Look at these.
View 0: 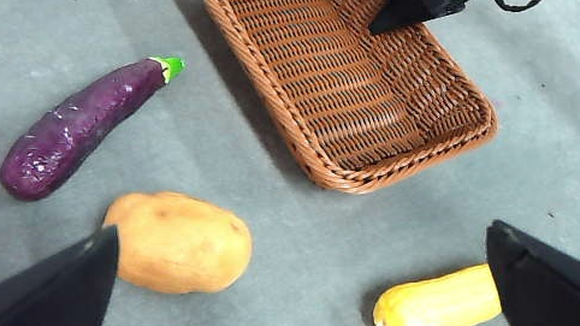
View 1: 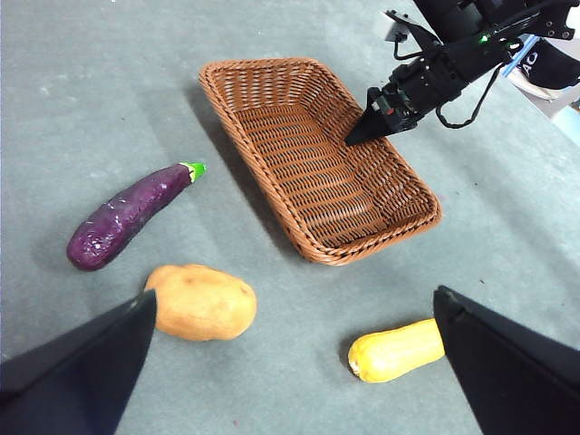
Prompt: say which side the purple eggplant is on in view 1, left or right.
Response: left

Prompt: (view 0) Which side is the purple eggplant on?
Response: left

